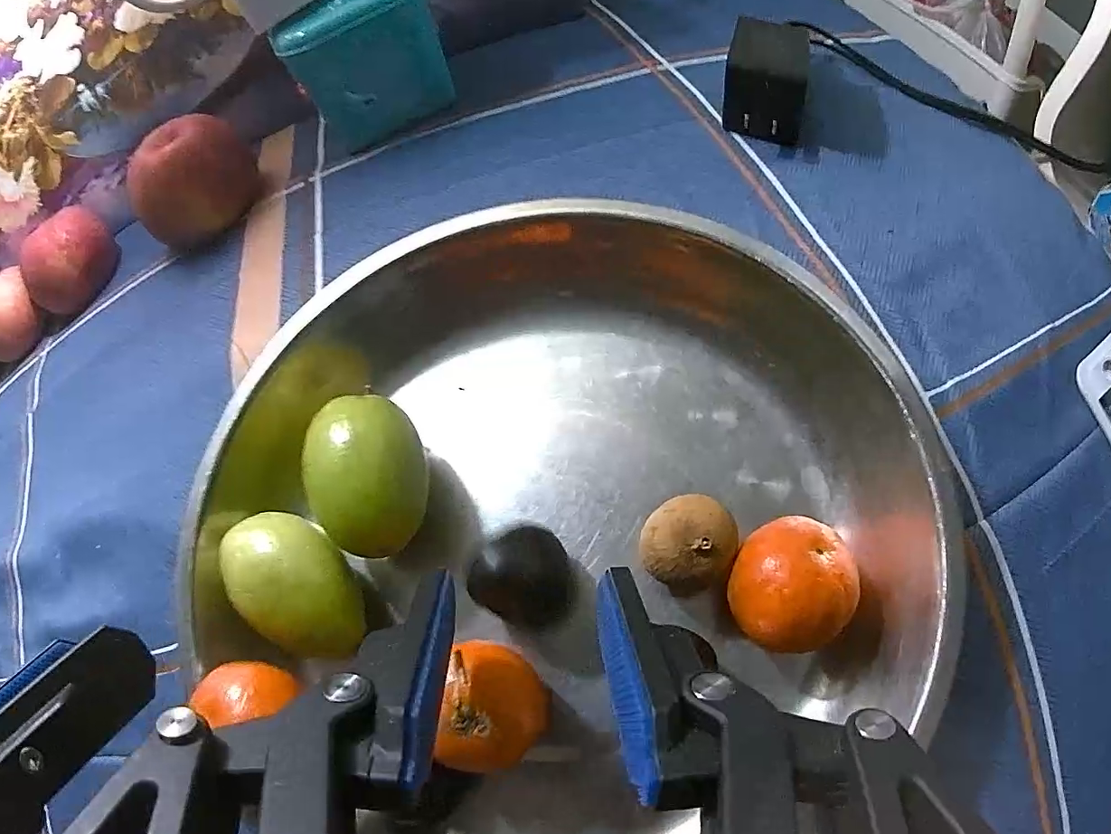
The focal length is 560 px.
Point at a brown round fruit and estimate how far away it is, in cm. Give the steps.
Location: (689, 544)
Opposite edges: (660, 582), (721, 504)
Size in the image = √((721 - 660)² + (582 - 504)²) = 99 px
True size ≈ 2.5 cm
Distance from the camera = focal length × true size / size in the image = 560 × 2.5 / 99 = 14.1 cm
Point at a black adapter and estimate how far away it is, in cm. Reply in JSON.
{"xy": [766, 83], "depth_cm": 18.0}
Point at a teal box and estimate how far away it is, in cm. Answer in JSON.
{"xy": [366, 56], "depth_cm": 21.2}
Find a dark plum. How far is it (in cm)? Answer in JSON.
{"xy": [524, 576], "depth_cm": 14.0}
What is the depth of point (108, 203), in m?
0.287
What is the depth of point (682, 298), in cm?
16.9
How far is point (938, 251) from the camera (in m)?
0.170
